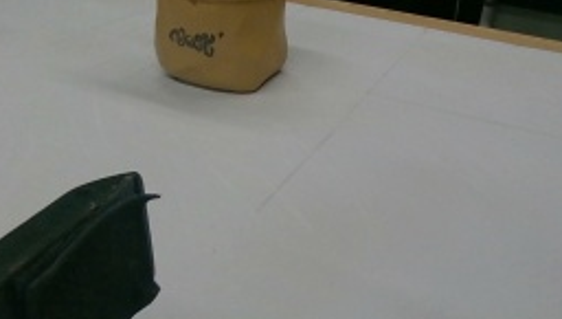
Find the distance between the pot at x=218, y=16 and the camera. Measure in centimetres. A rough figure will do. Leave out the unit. 29
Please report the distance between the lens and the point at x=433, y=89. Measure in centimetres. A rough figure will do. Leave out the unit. 32
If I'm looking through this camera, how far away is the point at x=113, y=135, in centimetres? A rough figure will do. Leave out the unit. 27
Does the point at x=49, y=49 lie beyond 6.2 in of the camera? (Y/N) Y
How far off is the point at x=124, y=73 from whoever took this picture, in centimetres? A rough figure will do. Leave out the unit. 34
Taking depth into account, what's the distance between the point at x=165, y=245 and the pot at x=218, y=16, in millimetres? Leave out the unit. 145
